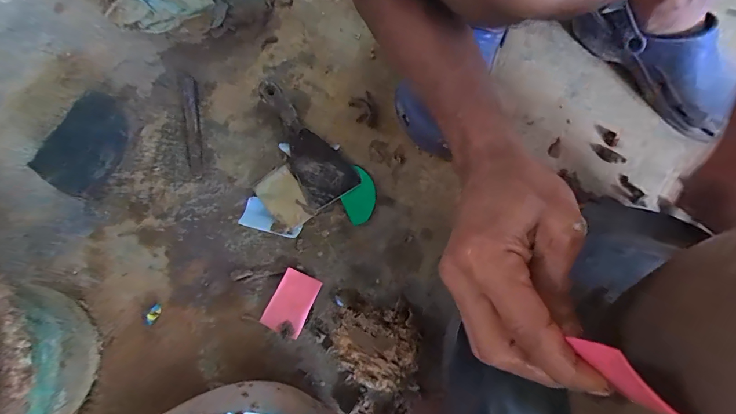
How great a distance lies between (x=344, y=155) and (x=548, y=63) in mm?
336

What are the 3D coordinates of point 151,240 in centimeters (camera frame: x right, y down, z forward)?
(-26.6, 4.1, 45.5)

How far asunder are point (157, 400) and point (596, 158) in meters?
0.610

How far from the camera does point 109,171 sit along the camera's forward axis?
472 mm

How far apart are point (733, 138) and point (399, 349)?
0.375 m

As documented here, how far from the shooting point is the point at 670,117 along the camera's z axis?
50.0 cm

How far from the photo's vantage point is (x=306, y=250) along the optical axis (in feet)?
1.501

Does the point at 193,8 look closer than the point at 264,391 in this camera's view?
No

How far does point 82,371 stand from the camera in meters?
0.373

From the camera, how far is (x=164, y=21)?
50.0 centimetres

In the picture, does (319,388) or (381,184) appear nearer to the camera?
(319,388)

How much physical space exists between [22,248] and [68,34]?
33.9cm

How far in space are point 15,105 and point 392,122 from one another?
53.5 centimetres

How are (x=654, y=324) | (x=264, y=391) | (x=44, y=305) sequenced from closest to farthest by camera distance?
(x=654, y=324) → (x=264, y=391) → (x=44, y=305)

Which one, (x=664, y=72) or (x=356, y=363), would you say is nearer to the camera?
(x=356, y=363)

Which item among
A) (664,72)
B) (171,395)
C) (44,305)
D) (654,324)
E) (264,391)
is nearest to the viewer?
(654,324)

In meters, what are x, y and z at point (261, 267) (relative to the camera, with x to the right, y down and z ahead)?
(-0.129, 0.073, 0.449)

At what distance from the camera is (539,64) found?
545 mm

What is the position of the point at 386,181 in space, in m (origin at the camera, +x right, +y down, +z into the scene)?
(0.025, -0.034, 0.483)

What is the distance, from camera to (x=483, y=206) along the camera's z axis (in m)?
0.218

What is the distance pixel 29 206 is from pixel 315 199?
0.373 meters

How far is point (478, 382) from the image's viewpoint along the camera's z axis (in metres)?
0.335

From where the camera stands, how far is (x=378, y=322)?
0.411 meters
